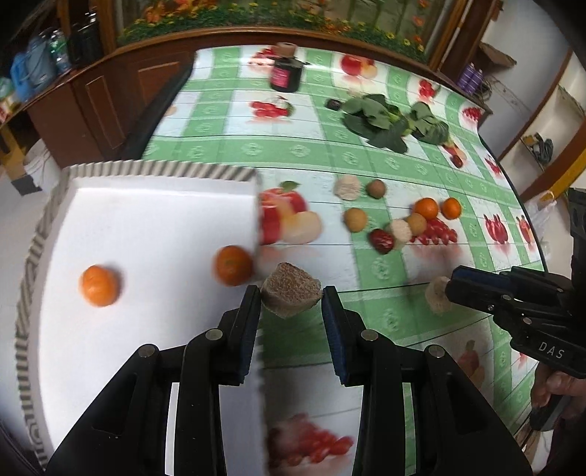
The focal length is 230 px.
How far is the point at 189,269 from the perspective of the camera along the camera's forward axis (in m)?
0.175

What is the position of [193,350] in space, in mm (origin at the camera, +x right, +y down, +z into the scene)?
(-34, 39, 66)

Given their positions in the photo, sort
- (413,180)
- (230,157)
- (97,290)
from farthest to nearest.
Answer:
1. (413,180)
2. (230,157)
3. (97,290)

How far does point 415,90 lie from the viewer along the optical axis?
41.9 cm

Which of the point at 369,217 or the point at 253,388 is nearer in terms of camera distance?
the point at 253,388

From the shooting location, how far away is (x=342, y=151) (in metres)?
0.286

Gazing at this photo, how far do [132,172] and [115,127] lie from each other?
128.1 centimetres

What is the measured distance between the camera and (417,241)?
23.9cm

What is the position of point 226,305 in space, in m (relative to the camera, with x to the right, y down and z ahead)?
(-0.052, 0.053, 0.169)

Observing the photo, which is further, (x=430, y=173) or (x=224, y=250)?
(x=430, y=173)

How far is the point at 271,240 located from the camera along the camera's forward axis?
0.685 ft

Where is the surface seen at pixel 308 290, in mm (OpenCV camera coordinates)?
(9, 28, 120)

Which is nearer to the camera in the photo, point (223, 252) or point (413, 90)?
point (223, 252)

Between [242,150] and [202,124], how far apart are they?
0.085 meters

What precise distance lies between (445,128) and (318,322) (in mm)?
419

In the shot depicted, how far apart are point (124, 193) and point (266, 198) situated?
0.508 ft

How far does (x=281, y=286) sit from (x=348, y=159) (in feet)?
0.731

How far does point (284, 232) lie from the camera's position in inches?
8.46

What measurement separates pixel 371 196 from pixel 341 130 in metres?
0.127

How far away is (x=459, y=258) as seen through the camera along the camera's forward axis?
24.0cm

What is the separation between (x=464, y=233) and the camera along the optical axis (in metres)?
0.262

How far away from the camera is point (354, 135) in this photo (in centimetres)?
31.3

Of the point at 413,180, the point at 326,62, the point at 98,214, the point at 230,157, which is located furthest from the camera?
the point at 326,62
